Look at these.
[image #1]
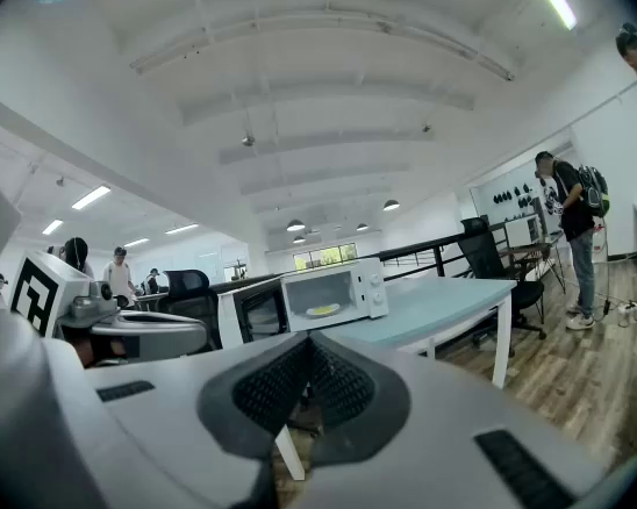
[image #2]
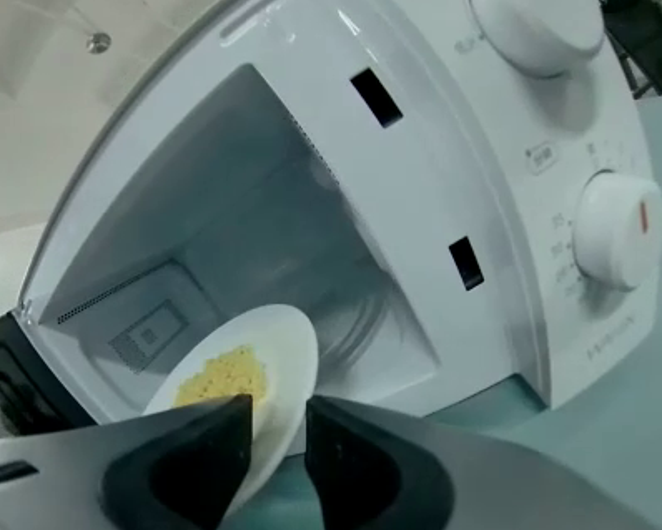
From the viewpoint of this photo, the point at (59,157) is 147 centimeters away.
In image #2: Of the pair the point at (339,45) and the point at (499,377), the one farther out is the point at (499,377).
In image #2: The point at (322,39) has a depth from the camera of 8 centimeters.
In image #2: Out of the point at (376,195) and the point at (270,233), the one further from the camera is the point at (270,233).
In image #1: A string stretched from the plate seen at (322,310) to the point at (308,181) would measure 421 centimeters.
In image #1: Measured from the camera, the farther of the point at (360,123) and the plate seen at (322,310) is the point at (360,123).
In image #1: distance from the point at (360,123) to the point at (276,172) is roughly 226 centimeters
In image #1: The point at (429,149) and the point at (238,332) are 594 centimeters apart.
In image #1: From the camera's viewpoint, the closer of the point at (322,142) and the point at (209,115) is the point at (209,115).
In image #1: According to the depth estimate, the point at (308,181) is 438 centimeters from the camera.
